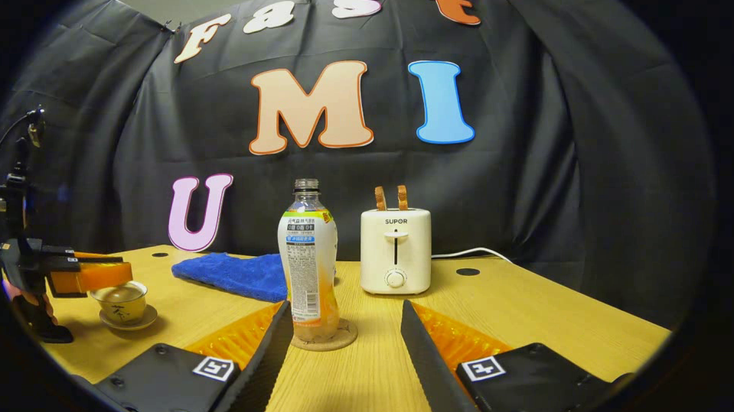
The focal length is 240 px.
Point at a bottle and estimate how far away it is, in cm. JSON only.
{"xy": [306, 227], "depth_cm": 23.1}
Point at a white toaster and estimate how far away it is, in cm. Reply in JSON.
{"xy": [394, 252], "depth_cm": 39.8}
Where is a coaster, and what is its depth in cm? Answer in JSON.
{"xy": [347, 334], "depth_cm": 27.1}
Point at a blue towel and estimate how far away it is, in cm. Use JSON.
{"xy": [248, 277], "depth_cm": 42.2}
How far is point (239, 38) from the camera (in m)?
0.734
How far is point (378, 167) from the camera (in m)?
0.663
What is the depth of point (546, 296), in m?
0.295
